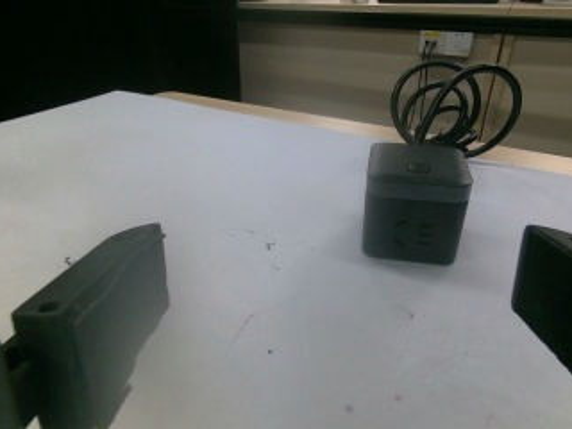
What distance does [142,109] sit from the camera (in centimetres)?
54.4

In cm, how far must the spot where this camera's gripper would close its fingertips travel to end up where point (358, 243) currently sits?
15.3

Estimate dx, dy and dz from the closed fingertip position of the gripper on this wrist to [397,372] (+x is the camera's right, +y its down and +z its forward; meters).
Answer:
(0.037, 0.064, 0.062)

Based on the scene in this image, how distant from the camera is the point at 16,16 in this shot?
0.81 metres

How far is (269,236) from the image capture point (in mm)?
272

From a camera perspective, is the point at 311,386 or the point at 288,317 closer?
the point at 311,386

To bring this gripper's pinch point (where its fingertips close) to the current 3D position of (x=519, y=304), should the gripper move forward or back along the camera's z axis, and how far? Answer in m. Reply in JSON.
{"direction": "back", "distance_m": 0.023}

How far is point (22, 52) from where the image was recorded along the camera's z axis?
833 millimetres

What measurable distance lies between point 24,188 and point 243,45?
5.003 feet

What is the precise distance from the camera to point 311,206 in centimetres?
30.5

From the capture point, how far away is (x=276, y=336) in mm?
195

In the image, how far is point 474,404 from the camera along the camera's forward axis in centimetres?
15.9

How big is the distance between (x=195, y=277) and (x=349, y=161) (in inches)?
7.91

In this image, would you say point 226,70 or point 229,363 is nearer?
point 229,363

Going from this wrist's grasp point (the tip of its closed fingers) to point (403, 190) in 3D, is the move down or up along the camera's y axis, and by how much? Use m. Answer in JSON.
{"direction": "up", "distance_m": 0.022}

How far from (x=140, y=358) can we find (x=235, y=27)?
130.7cm

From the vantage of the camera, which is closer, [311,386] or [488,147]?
[311,386]

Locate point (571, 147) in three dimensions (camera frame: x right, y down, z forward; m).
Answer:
(0.940, -0.221, 1.232)

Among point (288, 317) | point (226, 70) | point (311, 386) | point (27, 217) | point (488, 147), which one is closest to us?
point (311, 386)

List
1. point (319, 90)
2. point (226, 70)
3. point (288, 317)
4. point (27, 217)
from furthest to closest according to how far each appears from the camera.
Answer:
point (319, 90) → point (226, 70) → point (27, 217) → point (288, 317)

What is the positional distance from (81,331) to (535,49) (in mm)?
1465

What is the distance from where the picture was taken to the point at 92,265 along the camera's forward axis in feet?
0.25

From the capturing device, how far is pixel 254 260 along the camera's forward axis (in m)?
0.25

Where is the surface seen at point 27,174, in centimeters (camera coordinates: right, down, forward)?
(-24.6, -3.8, 37.8)

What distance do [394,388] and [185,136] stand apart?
0.37 metres

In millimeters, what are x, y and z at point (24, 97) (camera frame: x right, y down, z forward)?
(-567, -254, 859)

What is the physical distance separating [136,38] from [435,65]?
90.0cm
